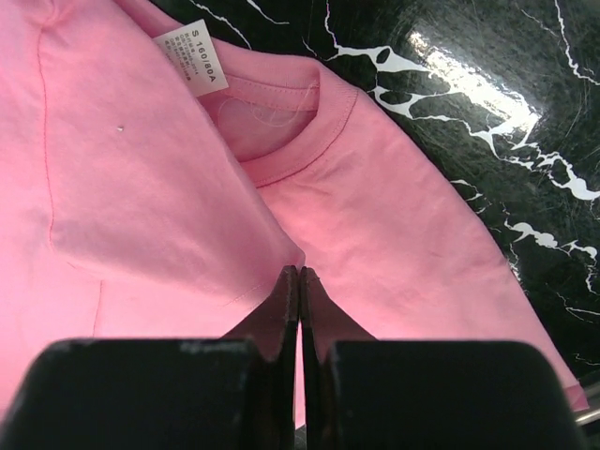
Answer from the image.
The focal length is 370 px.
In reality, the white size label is 0.021 meters wide.
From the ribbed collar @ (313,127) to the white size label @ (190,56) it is 0.067 meters.
